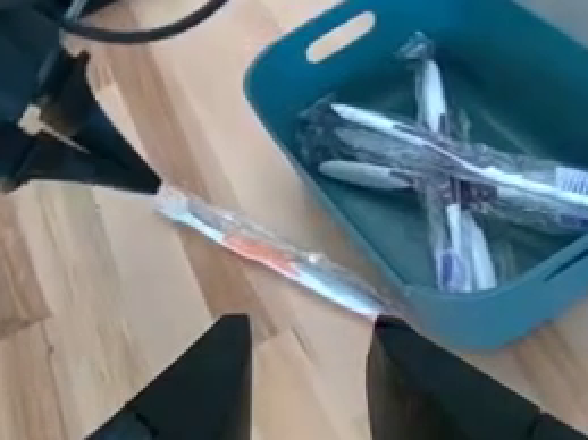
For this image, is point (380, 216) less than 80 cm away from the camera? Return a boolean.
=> True
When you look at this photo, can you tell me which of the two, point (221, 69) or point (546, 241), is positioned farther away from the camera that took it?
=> point (221, 69)
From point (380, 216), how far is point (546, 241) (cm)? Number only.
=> 9.0
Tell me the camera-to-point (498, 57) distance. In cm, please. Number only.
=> 42.7
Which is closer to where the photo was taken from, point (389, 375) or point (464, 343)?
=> point (389, 375)
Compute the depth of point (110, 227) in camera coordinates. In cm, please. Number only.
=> 47.7
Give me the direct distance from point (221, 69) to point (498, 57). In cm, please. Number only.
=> 20.8
